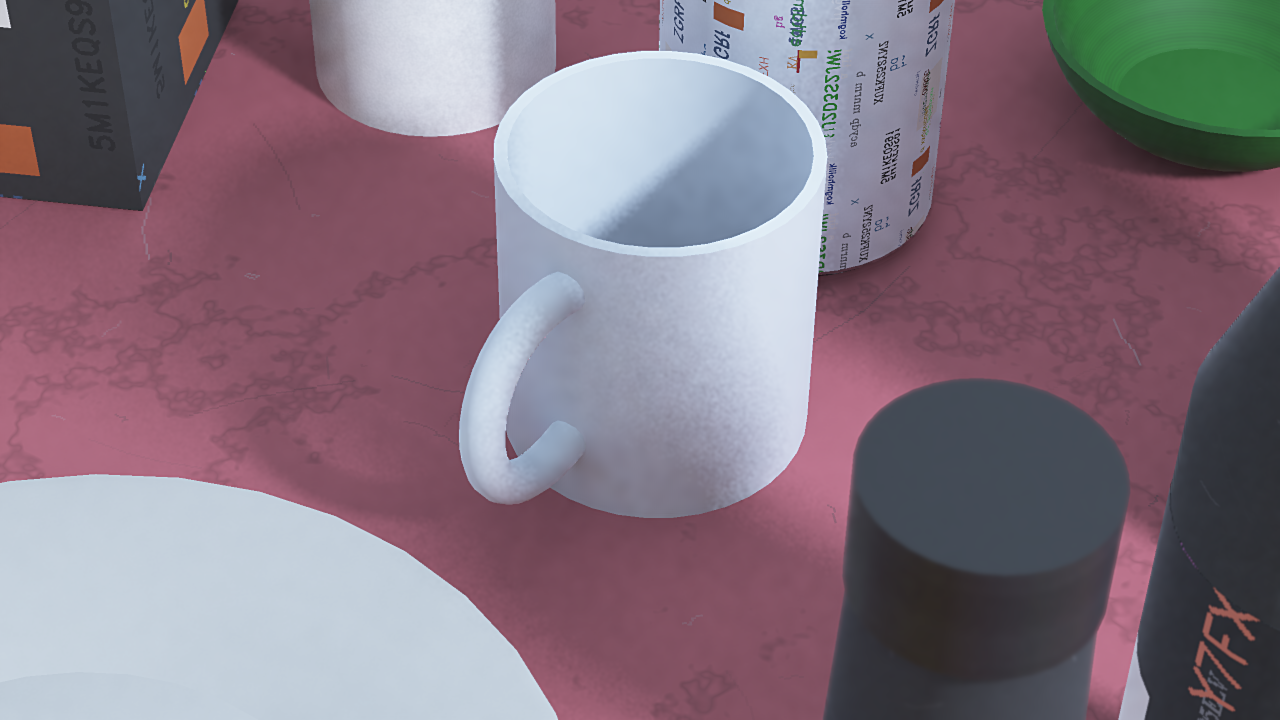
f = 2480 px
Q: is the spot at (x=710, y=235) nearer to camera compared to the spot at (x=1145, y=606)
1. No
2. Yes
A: 1
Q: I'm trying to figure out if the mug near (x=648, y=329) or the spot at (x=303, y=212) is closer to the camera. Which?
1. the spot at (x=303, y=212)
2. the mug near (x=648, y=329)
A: 2
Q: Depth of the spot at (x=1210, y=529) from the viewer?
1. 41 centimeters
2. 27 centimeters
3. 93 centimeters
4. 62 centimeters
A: 1
